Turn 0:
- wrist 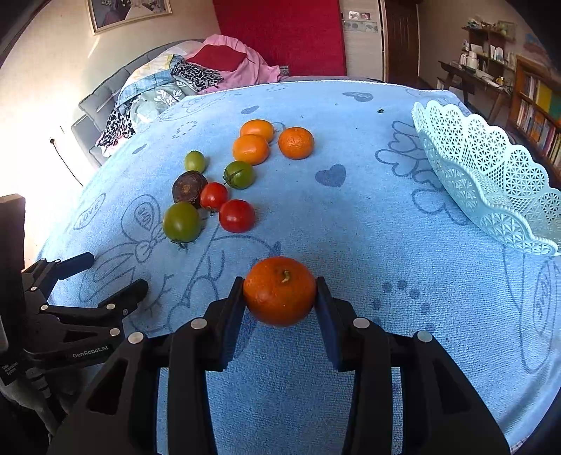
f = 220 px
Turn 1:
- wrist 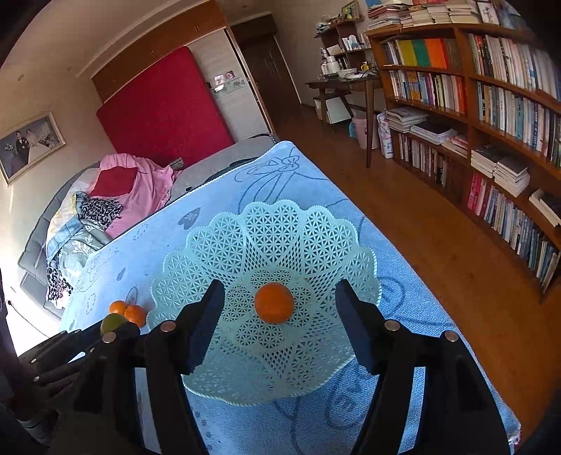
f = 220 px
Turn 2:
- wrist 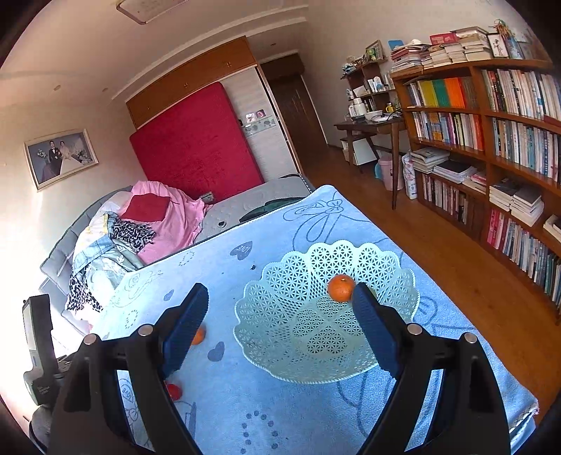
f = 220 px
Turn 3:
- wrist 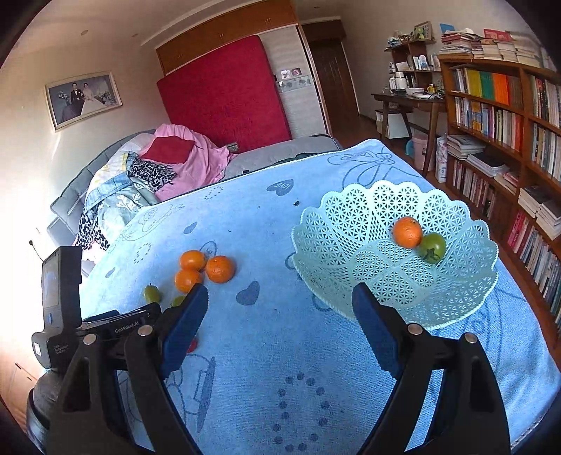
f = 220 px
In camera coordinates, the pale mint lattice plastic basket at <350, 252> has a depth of 24.9 cm.
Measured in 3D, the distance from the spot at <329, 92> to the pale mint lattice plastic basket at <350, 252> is 552.0 cm.
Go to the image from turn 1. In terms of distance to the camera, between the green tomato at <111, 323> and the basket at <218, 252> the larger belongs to the basket.
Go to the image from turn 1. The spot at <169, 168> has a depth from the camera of 206.4 cm.
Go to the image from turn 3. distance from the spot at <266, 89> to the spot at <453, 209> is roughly 306.4 cm
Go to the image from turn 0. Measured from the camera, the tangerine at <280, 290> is 9.8 cm away.
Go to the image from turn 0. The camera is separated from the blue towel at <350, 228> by 16.4 cm.
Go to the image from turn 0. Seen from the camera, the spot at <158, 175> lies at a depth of 26.4 cm.
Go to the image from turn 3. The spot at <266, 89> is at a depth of 255.2 cm.
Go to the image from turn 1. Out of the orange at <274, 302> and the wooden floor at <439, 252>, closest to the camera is the orange.
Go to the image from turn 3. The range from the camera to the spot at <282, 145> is 211.4 cm.
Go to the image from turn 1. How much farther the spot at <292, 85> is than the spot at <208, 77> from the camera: 199.1 cm.
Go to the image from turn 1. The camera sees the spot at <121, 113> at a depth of 230.4 cm.
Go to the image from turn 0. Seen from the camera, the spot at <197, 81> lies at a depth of 100.7 cm.
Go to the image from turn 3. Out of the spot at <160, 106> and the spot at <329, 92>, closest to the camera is the spot at <160, 106>.
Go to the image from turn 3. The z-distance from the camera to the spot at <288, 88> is 280.9 cm.
